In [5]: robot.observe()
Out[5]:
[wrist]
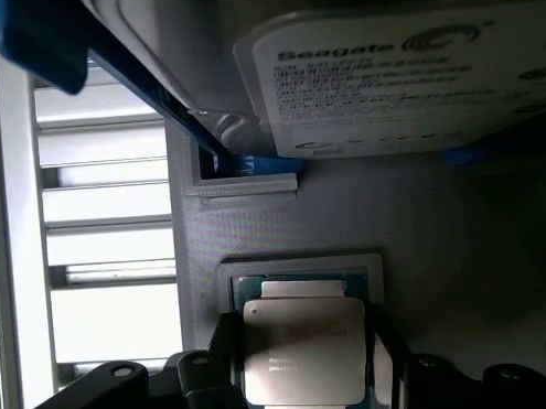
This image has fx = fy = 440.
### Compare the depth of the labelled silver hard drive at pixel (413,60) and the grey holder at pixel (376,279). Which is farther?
From the camera's viewpoint, the farther of the labelled silver hard drive at pixel (413,60) and the grey holder at pixel (376,279) is the grey holder.

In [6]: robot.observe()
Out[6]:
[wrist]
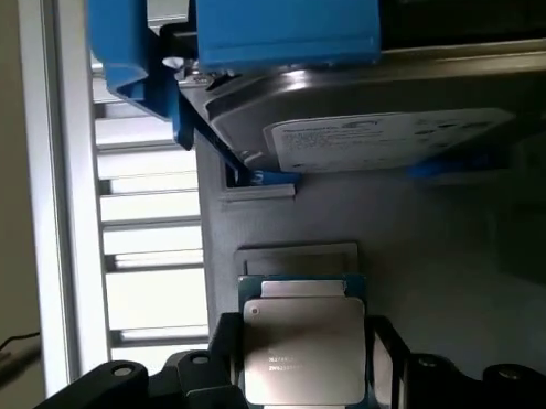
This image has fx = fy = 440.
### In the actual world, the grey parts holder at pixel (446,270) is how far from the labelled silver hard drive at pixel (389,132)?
Straight-line distance, the grey parts holder at pixel (446,270) to the labelled silver hard drive at pixel (389,132): 121 millimeters.

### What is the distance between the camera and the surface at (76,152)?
The distance between the camera and the surface at (76,152) comes out to 226 millimeters.

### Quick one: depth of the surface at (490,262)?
In camera coordinates, the surface at (490,262) has a depth of 210 millimeters.

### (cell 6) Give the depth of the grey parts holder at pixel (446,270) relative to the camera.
The grey parts holder at pixel (446,270) lies at roughly 211 millimeters from the camera.

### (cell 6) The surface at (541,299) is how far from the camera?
The surface at (541,299) sits 209 millimeters from the camera.

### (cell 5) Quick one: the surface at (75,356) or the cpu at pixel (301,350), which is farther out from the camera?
Seen from the camera, of the cpu at pixel (301,350) and the surface at (75,356) the further one is the surface at (75,356).

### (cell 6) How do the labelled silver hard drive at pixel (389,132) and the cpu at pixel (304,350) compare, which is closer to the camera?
Between the cpu at pixel (304,350) and the labelled silver hard drive at pixel (389,132), the nearer to the camera turns out to be the labelled silver hard drive.

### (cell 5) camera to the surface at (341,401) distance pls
The depth of the surface at (341,401) is 144 millimeters.

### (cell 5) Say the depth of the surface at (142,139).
The camera sees the surface at (142,139) at a depth of 170 millimeters.

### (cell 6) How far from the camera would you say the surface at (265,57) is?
The z-distance from the camera to the surface at (265,57) is 60 millimeters.

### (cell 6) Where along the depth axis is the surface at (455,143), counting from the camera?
The range from the camera to the surface at (455,143) is 142 millimeters.

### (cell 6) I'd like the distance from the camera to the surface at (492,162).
The distance between the lens and the surface at (492,162) is 181 millimeters.

